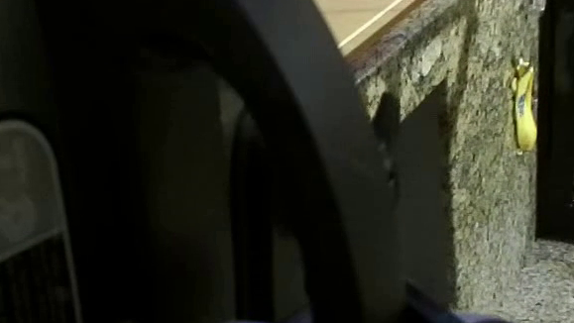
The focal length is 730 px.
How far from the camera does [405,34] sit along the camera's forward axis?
2.793 ft

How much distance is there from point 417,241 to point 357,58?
1.118 feet

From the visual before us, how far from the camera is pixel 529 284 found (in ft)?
4.490

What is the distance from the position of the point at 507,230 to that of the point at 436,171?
363mm

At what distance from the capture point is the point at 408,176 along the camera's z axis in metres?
0.960

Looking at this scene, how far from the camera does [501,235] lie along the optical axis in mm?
1262

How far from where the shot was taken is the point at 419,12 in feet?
2.932

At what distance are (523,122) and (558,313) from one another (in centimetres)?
34.1

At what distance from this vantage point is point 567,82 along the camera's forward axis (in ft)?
4.412

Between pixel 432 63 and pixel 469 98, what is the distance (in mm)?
149

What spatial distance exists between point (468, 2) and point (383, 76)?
25.4cm

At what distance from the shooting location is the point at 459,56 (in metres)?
0.986

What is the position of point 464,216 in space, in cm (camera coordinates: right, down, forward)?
(26.0, 8.3, 109.1)

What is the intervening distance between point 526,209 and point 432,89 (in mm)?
552

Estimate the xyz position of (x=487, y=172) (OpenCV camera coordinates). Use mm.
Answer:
(308, 20, 1152)

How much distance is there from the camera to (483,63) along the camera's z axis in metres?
1.065

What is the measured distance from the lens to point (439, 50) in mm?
924

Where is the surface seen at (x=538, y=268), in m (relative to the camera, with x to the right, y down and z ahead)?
(0.477, 0.205, 1.406)
